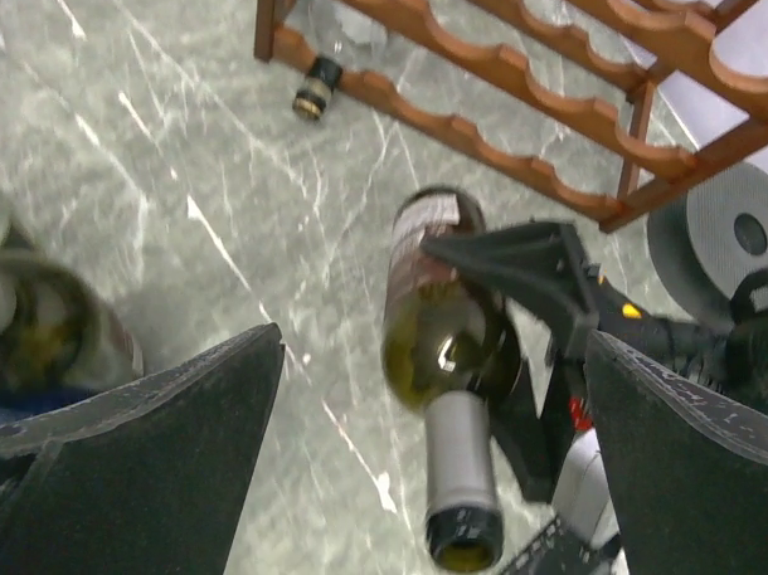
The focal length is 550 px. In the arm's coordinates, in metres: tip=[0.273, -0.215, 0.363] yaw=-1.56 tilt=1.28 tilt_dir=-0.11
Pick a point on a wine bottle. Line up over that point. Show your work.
Wine bottle: at (431, 336)
Going straight down, the gripper lands at: (290, 436)
Error right in the image ≈ 0.038 m
Error up in the image ≈ 0.031 m
Image right, in the arm's axes = (cos(yaw), sin(yaw)) = (cos(-1.56), sin(-1.56)) = (0.011, -1.000)
Image up, in the arm's axes = (-sin(yaw), cos(yaw)) = (1.000, 0.011)
Move = error right × image right + error up × image up = 0.038 × (0.011, -1.000) + 0.031 × (1.000, 0.011) = (0.031, -0.038) m
Target = tip + move = (0.273, -0.215) + (0.031, -0.038) = (0.304, -0.253) m
Length of the move = √(0.031² + (-0.038)²) = 0.049 m
Already lined up (within 0.02 m)? 0.049 ≥ 0.02, so no
